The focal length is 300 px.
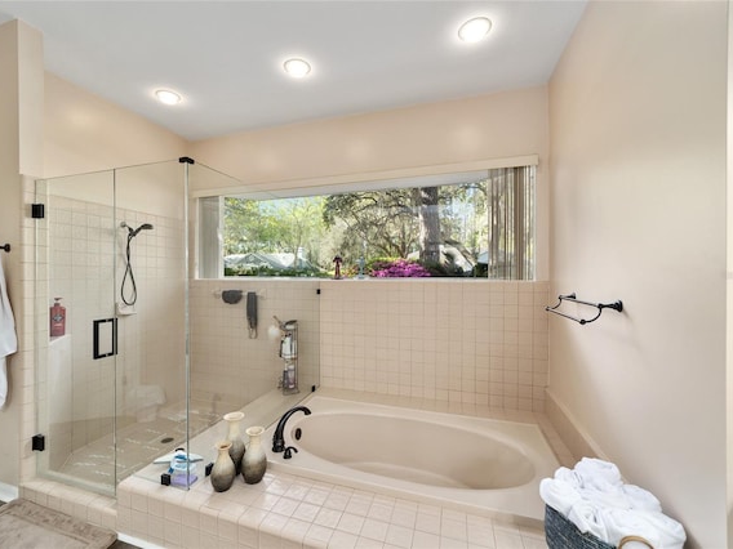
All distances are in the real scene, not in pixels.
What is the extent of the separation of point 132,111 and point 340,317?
2.37 m

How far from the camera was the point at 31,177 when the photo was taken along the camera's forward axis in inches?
61.6

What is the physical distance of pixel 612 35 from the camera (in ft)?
4.25

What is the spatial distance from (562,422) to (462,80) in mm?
2244

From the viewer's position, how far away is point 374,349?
7.89ft

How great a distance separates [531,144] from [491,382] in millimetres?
1694

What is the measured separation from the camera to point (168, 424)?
6.38 ft

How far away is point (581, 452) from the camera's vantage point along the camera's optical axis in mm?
1560

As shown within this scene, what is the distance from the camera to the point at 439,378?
2.28 meters

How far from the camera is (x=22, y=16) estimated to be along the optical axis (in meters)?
1.48

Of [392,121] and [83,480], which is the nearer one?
[83,480]

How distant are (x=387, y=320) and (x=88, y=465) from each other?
6.82 feet

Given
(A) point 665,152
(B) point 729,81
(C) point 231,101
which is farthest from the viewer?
(C) point 231,101

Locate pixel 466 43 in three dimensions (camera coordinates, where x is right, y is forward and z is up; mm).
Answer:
(556, 1718, 1306)

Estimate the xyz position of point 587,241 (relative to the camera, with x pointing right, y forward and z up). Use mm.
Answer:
(1088, 1537, 163)

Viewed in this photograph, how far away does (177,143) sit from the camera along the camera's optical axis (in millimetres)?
2756

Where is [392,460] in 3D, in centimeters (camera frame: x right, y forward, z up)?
(17, 207, -128)

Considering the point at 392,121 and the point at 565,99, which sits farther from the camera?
the point at 392,121

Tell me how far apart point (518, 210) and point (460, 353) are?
3.62ft

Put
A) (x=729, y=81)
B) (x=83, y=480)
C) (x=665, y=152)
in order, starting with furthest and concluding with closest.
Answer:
(x=83, y=480) → (x=665, y=152) → (x=729, y=81)

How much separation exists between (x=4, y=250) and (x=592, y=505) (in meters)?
2.88

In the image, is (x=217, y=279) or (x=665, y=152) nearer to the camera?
(x=665, y=152)

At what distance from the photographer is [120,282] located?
1.93 m
